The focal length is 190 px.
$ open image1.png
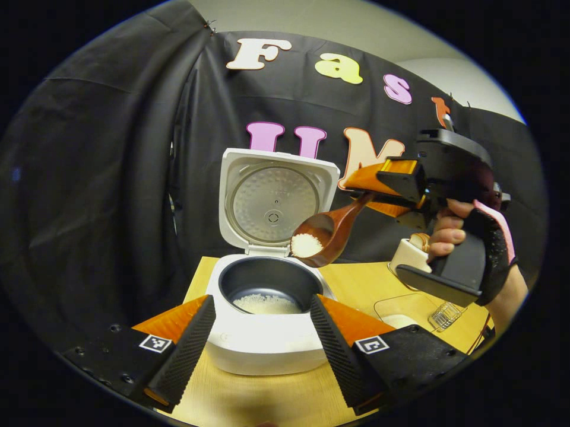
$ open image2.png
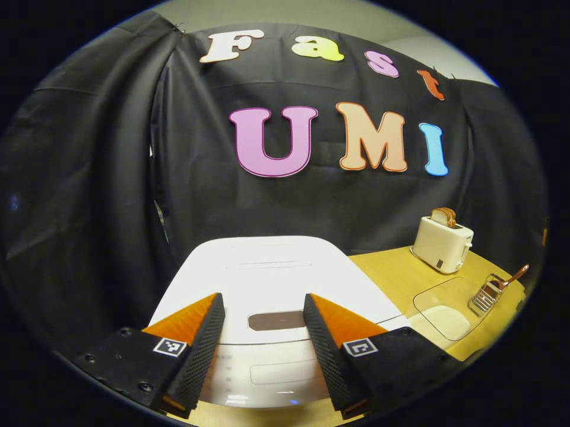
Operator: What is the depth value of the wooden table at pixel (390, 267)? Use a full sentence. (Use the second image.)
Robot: The camera is separated from the wooden table at pixel (390, 267) by 0.523m.
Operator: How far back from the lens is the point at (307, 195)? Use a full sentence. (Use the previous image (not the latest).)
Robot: From where the picture was taken, the point at (307, 195) is about 0.363m away.
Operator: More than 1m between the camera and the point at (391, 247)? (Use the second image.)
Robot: Nope.
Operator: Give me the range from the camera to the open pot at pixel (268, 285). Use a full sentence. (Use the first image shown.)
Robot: From where the picture was taken, the open pot at pixel (268, 285) is about 0.427m away.
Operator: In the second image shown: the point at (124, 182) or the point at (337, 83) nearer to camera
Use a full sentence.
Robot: Of the two, the point at (124, 182) and the point at (337, 83), the one nearest the camera is the point at (124, 182).
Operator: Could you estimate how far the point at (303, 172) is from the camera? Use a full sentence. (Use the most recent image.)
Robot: The depth at the point at (303, 172) is 0.625m.
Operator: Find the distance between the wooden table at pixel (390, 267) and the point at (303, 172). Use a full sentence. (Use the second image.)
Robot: distance from the wooden table at pixel (390, 267) to the point at (303, 172) is roughly 0.458m
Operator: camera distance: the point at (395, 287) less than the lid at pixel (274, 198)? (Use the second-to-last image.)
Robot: Nope.
